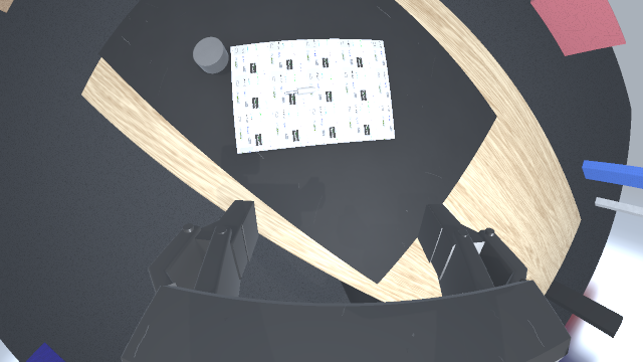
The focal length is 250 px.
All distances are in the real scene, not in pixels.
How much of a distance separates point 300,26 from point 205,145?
22.8 cm

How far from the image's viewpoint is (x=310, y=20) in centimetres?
32.7

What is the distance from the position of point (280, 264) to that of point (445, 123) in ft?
3.058

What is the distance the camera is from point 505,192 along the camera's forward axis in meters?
0.429

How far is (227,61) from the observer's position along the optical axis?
0.314 m

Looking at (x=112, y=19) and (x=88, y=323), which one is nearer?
(x=112, y=19)

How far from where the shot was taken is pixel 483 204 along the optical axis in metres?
0.421

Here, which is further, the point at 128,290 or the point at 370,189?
the point at 128,290

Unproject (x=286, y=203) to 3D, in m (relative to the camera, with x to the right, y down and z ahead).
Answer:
(-0.051, 0.033, 0.359)

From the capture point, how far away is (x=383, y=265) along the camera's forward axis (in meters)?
0.398

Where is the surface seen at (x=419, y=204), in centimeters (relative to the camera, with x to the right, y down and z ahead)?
(16.5, 4.0, 39.4)

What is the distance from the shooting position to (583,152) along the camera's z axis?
1.419 m

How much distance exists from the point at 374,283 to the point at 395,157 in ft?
0.715

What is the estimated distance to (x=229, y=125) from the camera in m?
0.331

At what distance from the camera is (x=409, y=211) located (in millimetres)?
392

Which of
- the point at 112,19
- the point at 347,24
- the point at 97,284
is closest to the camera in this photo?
the point at 347,24

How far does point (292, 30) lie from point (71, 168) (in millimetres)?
1387
